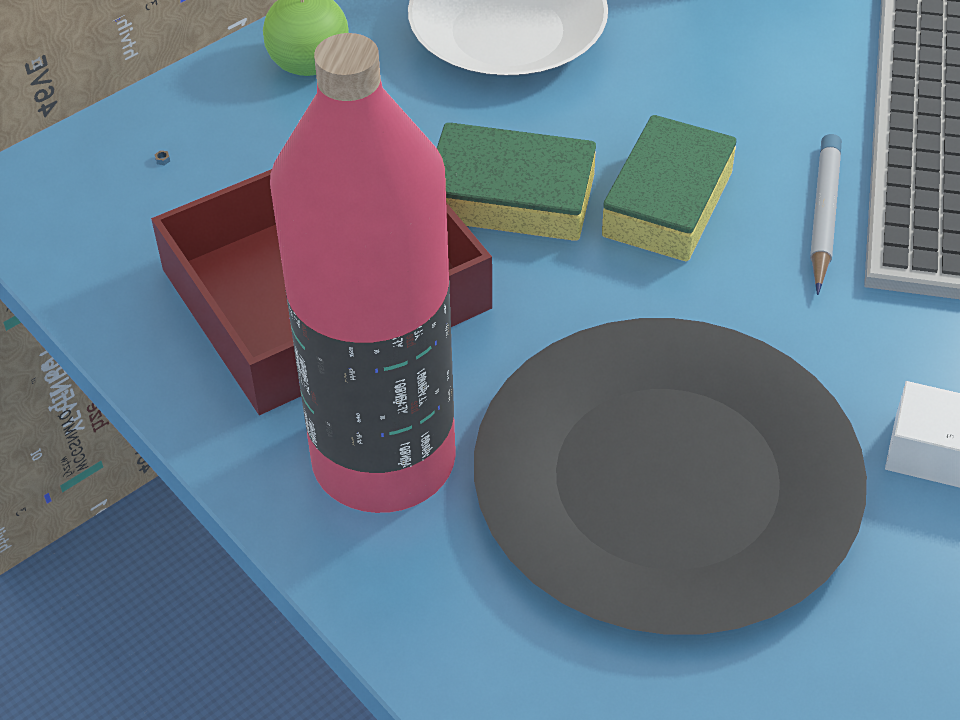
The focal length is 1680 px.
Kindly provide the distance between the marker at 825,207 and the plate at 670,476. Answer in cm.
24.6 cm
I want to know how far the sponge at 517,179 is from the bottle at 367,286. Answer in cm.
31.0 cm
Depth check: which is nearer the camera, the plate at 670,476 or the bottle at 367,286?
the bottle
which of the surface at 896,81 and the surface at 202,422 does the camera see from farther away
the surface at 896,81
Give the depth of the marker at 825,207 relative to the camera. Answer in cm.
113.2 cm
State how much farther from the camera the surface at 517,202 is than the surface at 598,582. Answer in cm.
16.8 cm
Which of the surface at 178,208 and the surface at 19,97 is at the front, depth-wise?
the surface at 178,208
